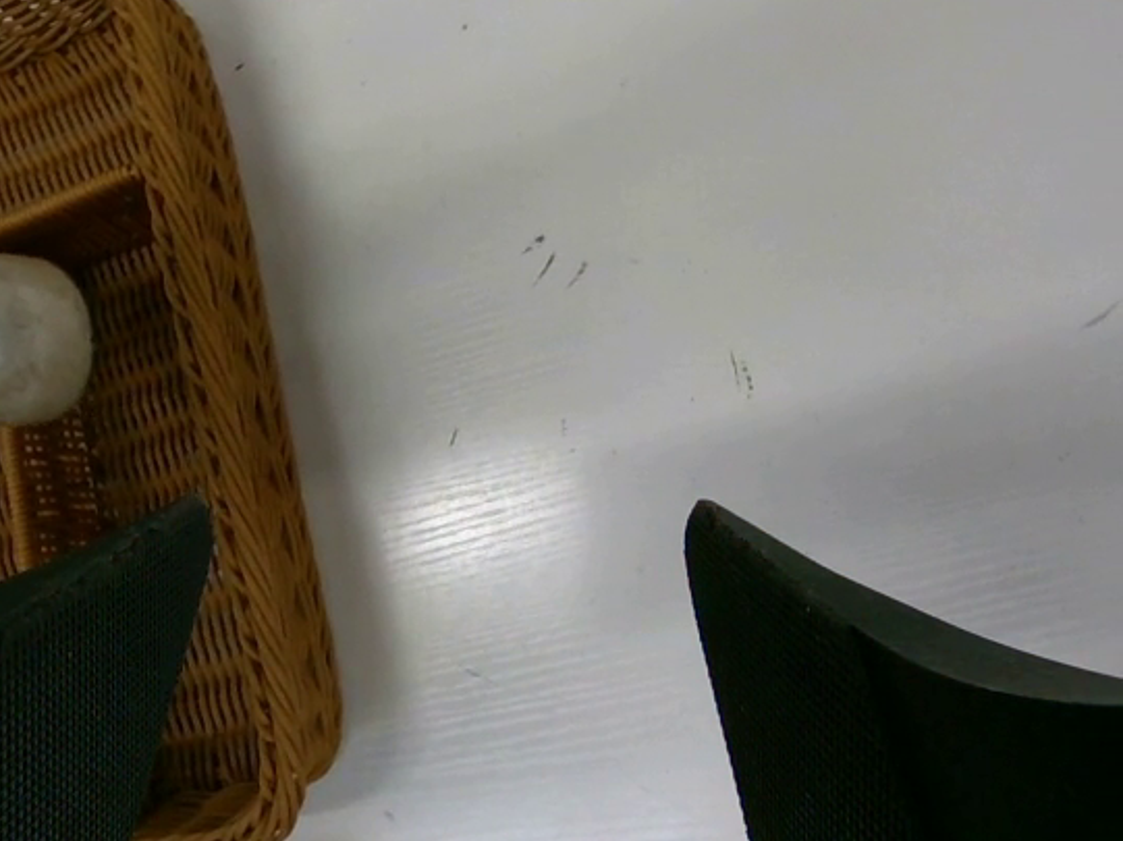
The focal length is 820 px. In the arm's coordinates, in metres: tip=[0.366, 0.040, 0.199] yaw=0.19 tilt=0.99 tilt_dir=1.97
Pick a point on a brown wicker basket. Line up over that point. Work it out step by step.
Brown wicker basket: at (13, 96)
Spot straight below the gripper: (604, 501)
Error right in the picture ≈ -0.292 m
Error up in the picture ≈ 0.200 m
Picture right, in the arm's axes = (cos(yaw), sin(yaw)) = (cos(0.19), sin(0.19)) = (0.982, 0.189)
Picture up, in the arm's axes = (-sin(yaw), cos(yaw)) = (-0.189, 0.982)
Move = error right × picture right + error up × picture up = -0.292 × (0.982, 0.189) + 0.200 × (-0.189, 0.982) = (-0.325, 0.141) m
New position = tip + move = (0.366, 0.040) + (-0.325, 0.141) = (0.041, 0.181) m
Length of the move = √((-0.325)² + 0.141²) = 0.354 m
Lined up before moving (within 0.02 m)? 0.354 ≥ 0.02, so no
